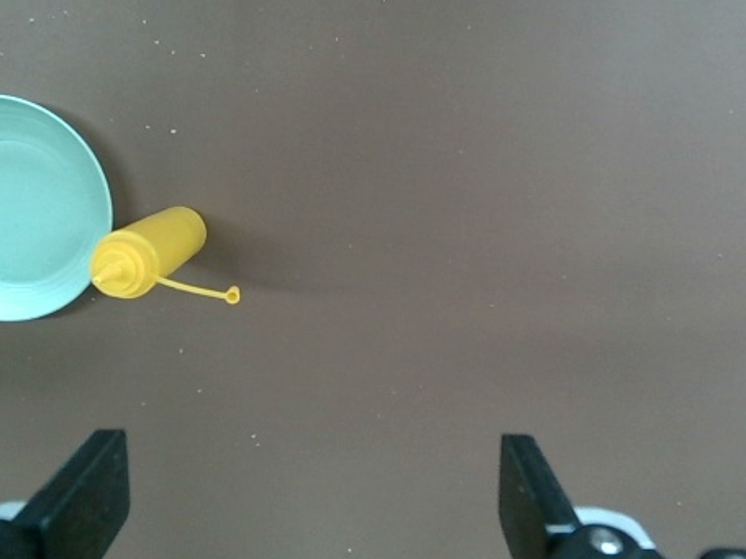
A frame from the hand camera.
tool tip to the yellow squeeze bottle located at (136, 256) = 30 centimetres.
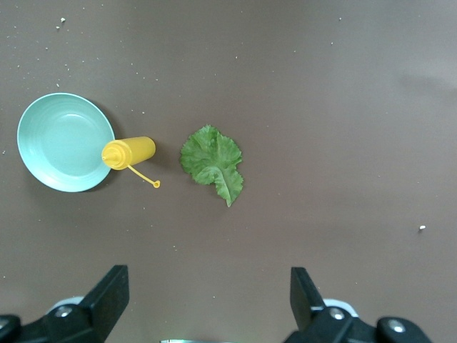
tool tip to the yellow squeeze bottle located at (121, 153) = 32 centimetres.
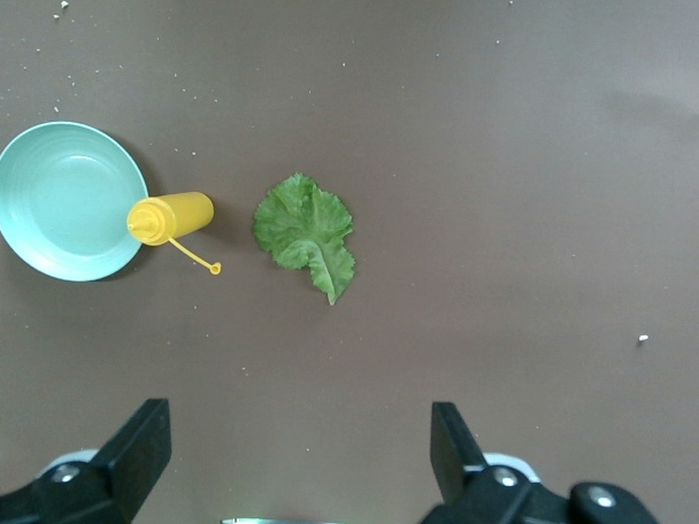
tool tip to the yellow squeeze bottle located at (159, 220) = 32 centimetres.
